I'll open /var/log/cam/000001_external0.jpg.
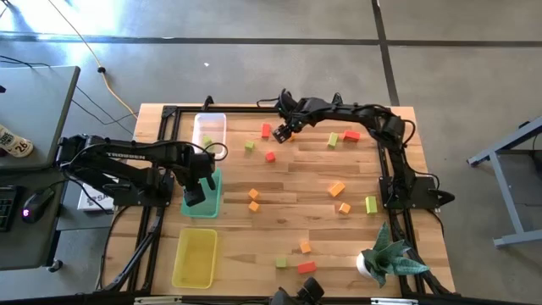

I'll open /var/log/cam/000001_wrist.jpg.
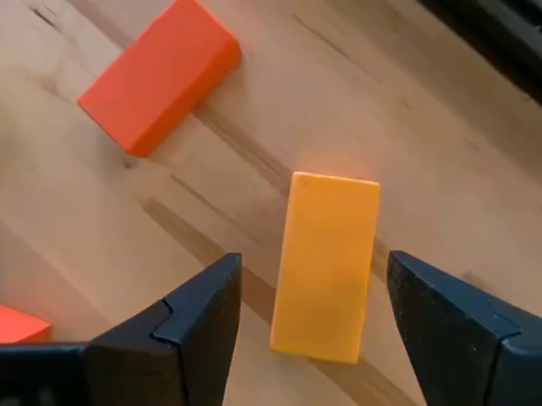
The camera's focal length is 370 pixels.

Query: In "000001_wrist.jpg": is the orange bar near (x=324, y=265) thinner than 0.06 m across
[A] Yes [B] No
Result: A
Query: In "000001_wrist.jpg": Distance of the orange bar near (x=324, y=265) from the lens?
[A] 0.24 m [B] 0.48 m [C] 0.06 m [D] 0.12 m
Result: D
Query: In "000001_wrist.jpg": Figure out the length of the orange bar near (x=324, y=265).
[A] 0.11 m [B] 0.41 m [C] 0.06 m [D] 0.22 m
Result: C
